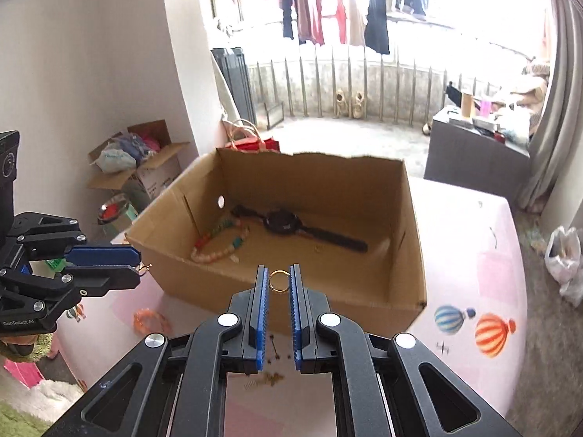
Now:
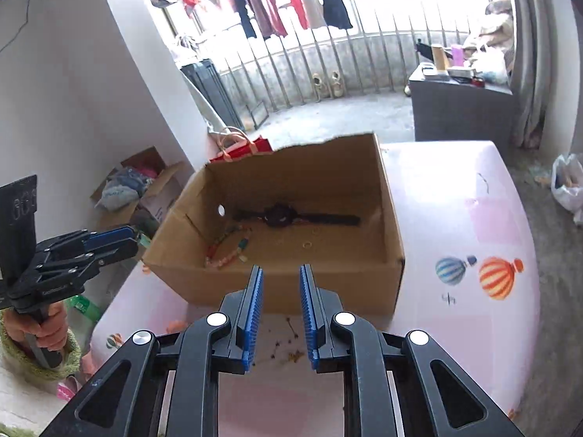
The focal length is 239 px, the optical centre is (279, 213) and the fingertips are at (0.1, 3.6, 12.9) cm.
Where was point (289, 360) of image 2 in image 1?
[266, 383]
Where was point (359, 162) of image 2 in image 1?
[382, 187]
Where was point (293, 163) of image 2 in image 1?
[311, 170]
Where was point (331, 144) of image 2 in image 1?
[358, 161]
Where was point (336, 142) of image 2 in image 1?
[363, 160]
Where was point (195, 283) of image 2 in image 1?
[176, 272]
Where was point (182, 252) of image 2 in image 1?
[170, 235]
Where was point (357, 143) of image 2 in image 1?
[386, 167]
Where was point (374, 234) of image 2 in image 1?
[379, 266]
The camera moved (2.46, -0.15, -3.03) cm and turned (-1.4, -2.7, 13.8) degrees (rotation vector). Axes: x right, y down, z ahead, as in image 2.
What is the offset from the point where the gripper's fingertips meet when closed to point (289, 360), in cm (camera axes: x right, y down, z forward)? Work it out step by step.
Same point in image 1: (266, 383)
Lens distortion: too large to triangulate
Depth ≈ 23.4 cm
Right of the camera ≈ 1.2 cm
Down from the camera ≈ 16.8 cm
Offset = (right, down, depth) − fingertips = (1.2, 16.8, 23.4) − (0.1, 3.6, 12.9) = (1.1, 13.2, 10.5) cm
Between the fingers? no
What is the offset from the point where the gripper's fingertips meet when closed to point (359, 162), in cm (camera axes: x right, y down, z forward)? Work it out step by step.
Same point in image 1: (382, 187)
Lens distortion: small
Without the rotation = (382, 187) rotated by (1.4, 2.7, -13.8) degrees = (386, 155)
Shift in x = 386 − 359 = 27 px
Pixels from centre = 386 − 279 = 107 px
Depth = (focal length × move right − pixels from centre × move ahead) / shift = (239 × 2.46 − 107 × (-3.03)) / 27 = (587.94 − (-324.21)) / 27 = 912.15 / 27 = 33.8 cm
Right of the camera ≈ 12.0 cm
Down from the camera ≈ -7.7 cm
Offset = (right, down, depth) − fingertips = (12.0, -7.7, 33.8) − (0.1, 3.6, 12.9) = (11.9, -11.3, 20.9) cm
Between the fingers? no
